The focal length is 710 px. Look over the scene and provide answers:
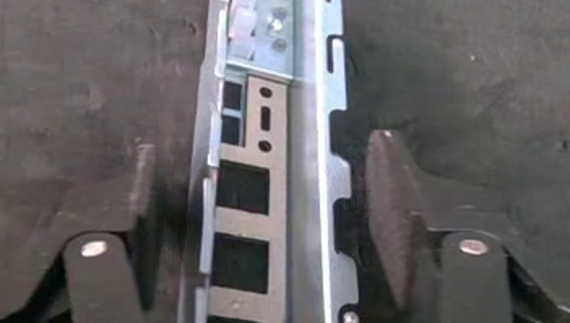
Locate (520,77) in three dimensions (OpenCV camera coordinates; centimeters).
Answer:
(7.9, -2.9, 24.5)

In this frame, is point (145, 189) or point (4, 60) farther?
point (4, 60)

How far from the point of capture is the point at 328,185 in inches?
6.69

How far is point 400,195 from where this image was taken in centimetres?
13.9

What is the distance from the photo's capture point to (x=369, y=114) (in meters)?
0.213

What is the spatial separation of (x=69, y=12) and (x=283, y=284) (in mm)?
95

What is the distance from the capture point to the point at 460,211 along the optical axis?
131mm

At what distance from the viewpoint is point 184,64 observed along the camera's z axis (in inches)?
7.73

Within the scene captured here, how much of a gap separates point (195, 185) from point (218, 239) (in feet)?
0.045

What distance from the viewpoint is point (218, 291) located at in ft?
0.527

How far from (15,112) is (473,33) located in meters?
0.156

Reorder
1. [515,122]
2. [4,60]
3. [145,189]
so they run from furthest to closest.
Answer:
[515,122]
[4,60]
[145,189]

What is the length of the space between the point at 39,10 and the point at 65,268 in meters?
0.099

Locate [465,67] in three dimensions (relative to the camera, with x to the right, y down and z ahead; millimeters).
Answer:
(59, -31, 238)

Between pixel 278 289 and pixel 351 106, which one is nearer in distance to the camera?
pixel 278 289

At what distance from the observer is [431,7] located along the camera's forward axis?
24.7 cm

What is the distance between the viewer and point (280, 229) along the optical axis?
17.5 cm

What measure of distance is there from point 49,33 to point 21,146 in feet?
0.119

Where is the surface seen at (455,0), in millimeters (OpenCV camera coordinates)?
(60, -57, 254)

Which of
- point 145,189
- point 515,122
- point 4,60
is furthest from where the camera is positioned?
point 515,122

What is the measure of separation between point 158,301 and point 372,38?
0.115m

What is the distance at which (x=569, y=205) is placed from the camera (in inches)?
8.79

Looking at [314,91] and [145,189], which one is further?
[314,91]
